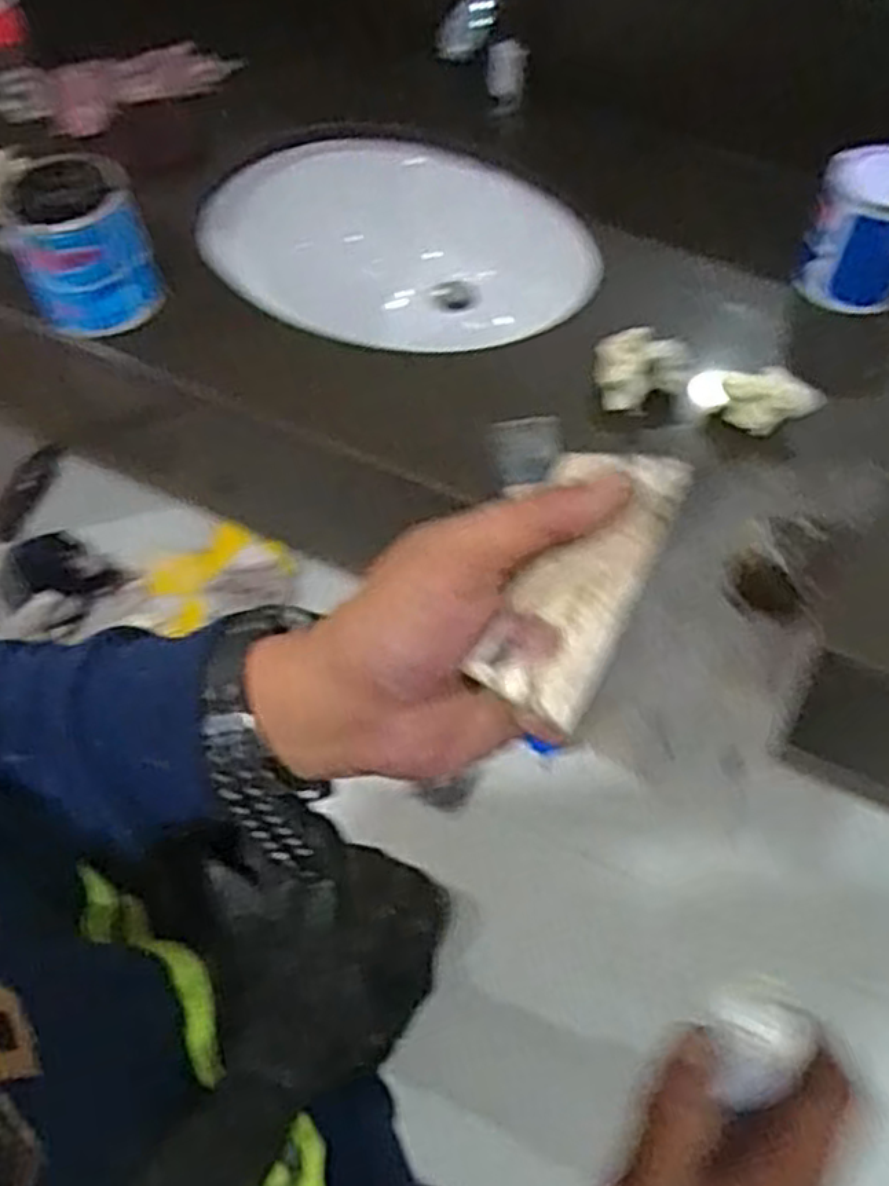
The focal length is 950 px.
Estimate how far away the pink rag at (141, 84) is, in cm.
114.3
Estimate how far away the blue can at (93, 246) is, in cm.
91.5
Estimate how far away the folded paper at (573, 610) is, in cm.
30.0
